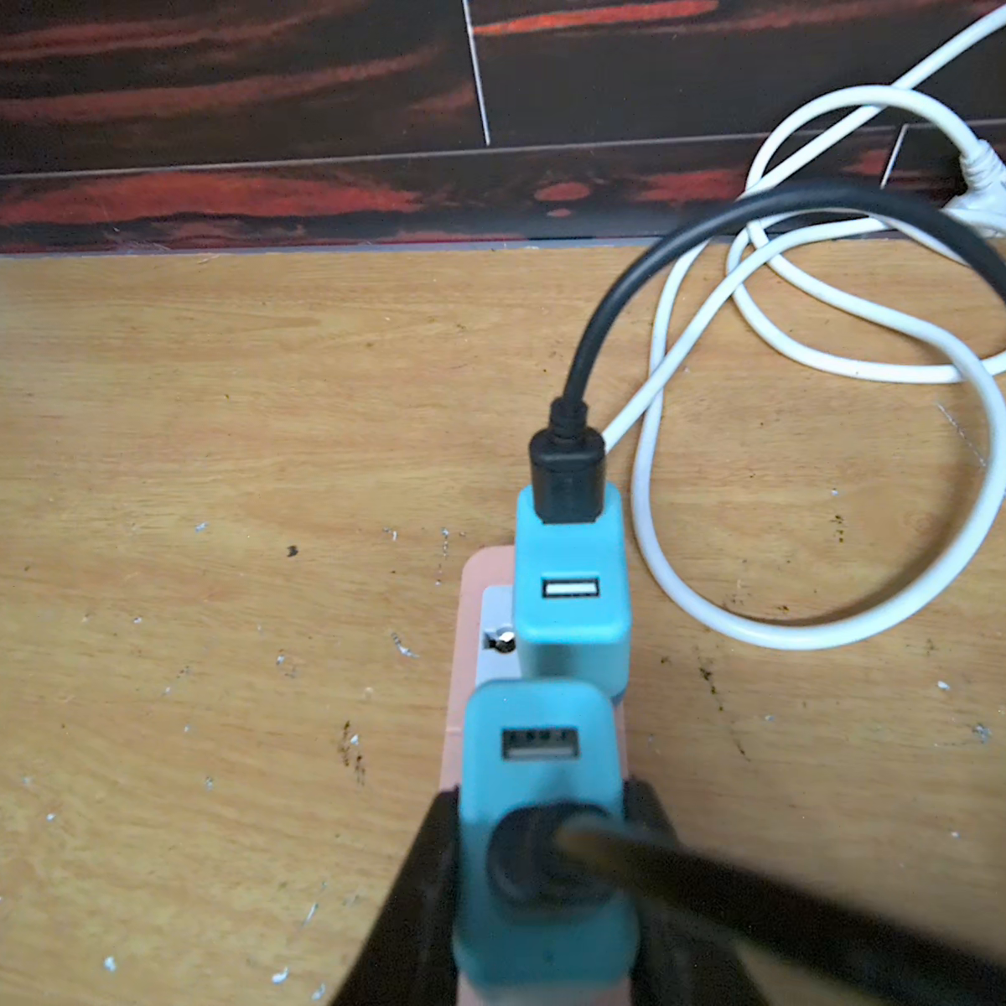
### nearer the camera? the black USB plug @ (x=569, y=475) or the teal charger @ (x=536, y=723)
Of the black USB plug @ (x=569, y=475) and the teal charger @ (x=536, y=723), nearest the camera position is the teal charger.

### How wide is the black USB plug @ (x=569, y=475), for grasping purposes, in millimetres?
The black USB plug @ (x=569, y=475) measures 15 millimetres across.

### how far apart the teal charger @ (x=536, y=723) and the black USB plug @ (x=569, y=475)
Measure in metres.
The distance of the teal charger @ (x=536, y=723) from the black USB plug @ (x=569, y=475) is about 0.047 metres.

